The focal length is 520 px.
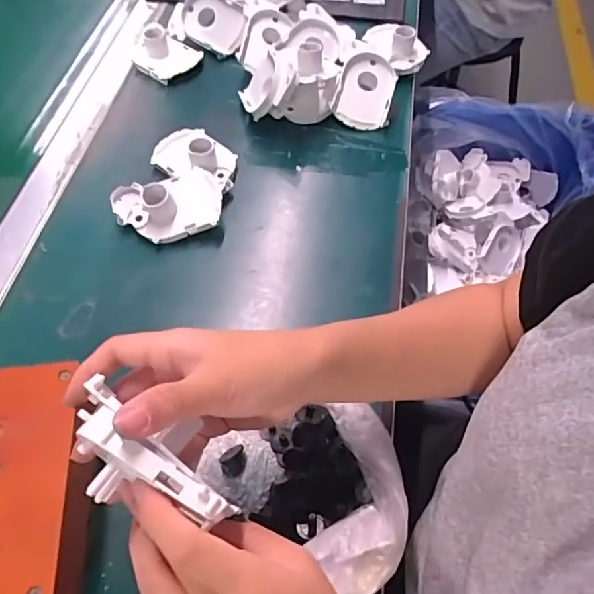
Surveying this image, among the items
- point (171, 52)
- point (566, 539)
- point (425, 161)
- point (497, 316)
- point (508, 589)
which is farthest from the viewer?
point (425, 161)

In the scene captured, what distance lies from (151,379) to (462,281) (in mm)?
564

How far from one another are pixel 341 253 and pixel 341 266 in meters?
0.016

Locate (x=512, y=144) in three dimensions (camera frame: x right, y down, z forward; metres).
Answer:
(0.361, -0.255, 0.864)

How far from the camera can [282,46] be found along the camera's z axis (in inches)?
24.14

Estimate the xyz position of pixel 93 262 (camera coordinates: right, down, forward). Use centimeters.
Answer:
(-18.8, -3.1, 48.6)

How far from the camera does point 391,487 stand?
1.151 ft

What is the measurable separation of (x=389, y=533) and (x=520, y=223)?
0.655 metres

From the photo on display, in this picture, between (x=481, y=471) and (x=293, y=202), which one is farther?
(x=293, y=202)

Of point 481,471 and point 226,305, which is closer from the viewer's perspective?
point 481,471

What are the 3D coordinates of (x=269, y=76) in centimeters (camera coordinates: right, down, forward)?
(-2.8, -23.4, 56.3)

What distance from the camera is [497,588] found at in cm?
27.8

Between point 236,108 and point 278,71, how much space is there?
8.0cm

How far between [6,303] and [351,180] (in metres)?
0.345

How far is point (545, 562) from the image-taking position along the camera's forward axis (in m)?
0.254

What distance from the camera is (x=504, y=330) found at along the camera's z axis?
1.158 feet

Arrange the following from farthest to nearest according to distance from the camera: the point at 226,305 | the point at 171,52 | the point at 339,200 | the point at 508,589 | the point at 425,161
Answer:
the point at 425,161 > the point at 171,52 > the point at 339,200 > the point at 226,305 > the point at 508,589

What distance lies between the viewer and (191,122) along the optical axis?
575 mm

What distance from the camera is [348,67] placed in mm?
586

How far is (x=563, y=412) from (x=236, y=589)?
177 millimetres

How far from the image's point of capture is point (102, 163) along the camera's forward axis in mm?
554

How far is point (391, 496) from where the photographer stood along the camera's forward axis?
0.345 metres

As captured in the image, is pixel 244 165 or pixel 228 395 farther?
pixel 244 165
